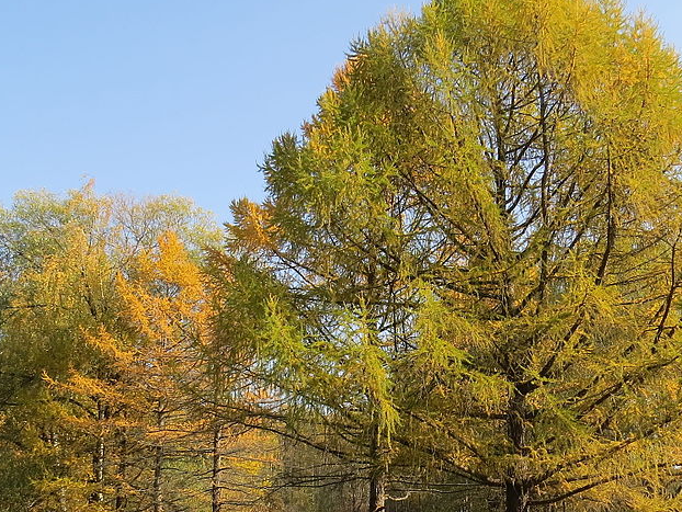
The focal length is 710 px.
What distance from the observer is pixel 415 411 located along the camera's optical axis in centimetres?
890

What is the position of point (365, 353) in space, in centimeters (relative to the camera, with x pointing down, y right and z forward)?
(113, 30, 812)

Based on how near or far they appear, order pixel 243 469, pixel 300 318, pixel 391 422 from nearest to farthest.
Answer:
1. pixel 391 422
2. pixel 300 318
3. pixel 243 469

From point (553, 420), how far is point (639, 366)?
1.21m

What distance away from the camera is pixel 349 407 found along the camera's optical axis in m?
9.20

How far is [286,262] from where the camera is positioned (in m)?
11.4

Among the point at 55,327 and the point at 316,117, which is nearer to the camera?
the point at 316,117

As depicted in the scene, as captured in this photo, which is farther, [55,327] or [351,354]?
[55,327]

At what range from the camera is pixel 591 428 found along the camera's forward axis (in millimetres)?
8286

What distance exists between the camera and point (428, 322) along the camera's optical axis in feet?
26.6

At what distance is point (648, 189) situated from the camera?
27.3ft

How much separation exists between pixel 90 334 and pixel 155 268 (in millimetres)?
2565

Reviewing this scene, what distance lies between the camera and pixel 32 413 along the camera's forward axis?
21398mm

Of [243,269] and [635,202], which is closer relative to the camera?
[635,202]

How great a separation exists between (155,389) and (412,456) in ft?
35.1

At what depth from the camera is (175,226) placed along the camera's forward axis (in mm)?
28583

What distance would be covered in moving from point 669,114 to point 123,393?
15693 millimetres

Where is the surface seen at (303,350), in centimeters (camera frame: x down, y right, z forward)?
(113, -43, 840)

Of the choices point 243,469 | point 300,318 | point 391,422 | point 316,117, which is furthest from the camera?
point 243,469

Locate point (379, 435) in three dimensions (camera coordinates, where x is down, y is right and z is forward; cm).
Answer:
(220, 48, 849)

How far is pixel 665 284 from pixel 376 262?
390 cm

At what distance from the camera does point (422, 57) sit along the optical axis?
33.6ft

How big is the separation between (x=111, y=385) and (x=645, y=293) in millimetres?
16200
